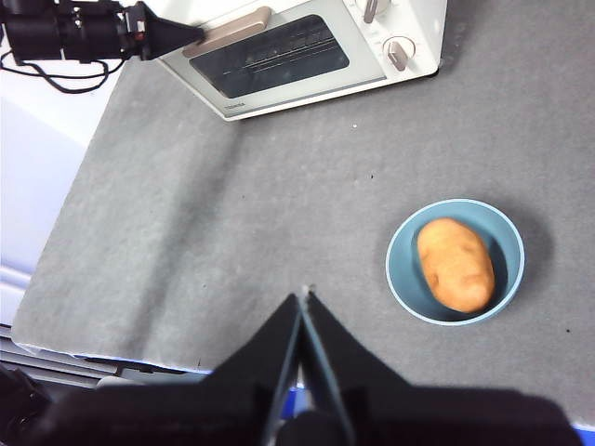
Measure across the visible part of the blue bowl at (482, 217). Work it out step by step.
True span ≈ 12.0 cm
Opposite edges: (386, 262), (523, 262)
Span in pixels = 523 - 386 = 137 px
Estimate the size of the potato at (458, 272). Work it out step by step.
True span ≈ 8.9 cm
Opposite edges: (444, 217), (468, 312)
Span in pixels = √((468 - 444)² + (312 - 217)²) = 98 px
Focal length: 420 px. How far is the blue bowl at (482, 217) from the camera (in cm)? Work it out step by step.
Depth = focal length × true span / span in pixels = 420 × 12.0 / 137 = 36.8 cm
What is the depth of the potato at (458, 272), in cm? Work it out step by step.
Depth = focal length × true span / span in pixels = 420 × 8.9 / 98 = 38.1 cm
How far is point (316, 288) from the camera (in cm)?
50.8
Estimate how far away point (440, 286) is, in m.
0.372
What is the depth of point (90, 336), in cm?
70.4
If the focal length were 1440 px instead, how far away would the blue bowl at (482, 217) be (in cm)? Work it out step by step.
Depth = focal length × true span / span in pixels = 1440 × 12.0 / 137 = 126.1 cm
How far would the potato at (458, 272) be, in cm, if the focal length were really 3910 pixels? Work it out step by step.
Depth = focal length × true span / span in pixels = 3910 × 8.9 / 98 = 355.1 cm
